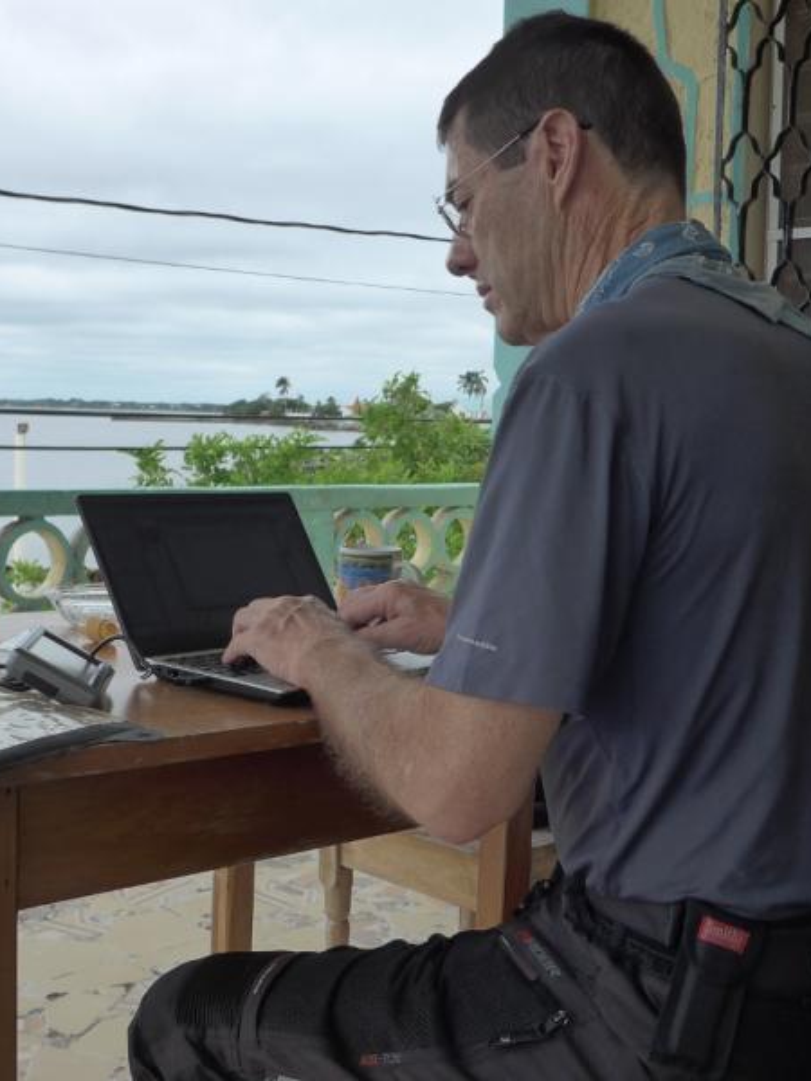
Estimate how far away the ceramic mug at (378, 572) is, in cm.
195.6
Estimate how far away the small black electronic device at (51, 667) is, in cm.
150.5
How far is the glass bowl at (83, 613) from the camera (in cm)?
201.4
